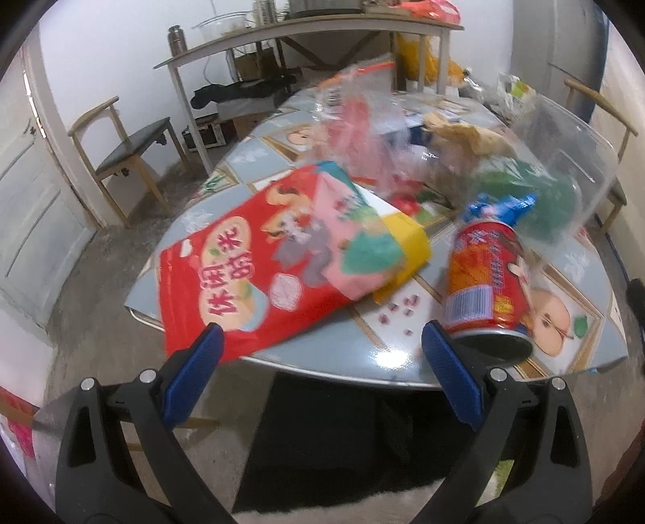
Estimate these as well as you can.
How far into the scene is the red snack bag located at (x=258, y=274), counting from the camera? about 19.6 cm
The bench located at (x=375, y=359) is how far from the camera? about 16.1 cm
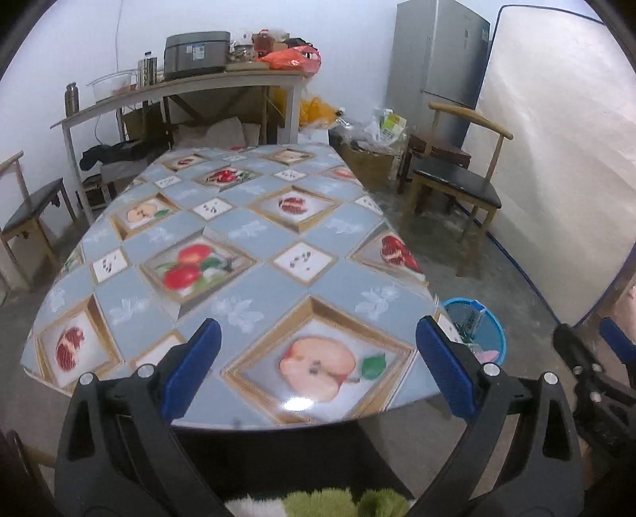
How far into the scene is the cluttered side table located at (x=179, y=86), counting from the camera? about 60.3 cm
The fruit-patterned tablecloth located at (x=239, y=247) is how far from the camera? about 32.6 cm
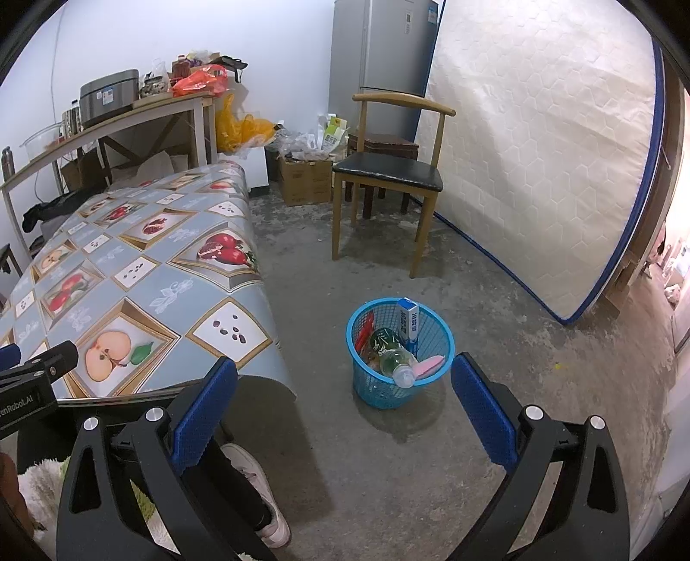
How far into the scene is the wooden chair located at (x=390, y=177), counting from the camera? about 86.1 cm
The blue-and-white carton located at (x=408, y=319) is how far from the camera? about 61.7 cm
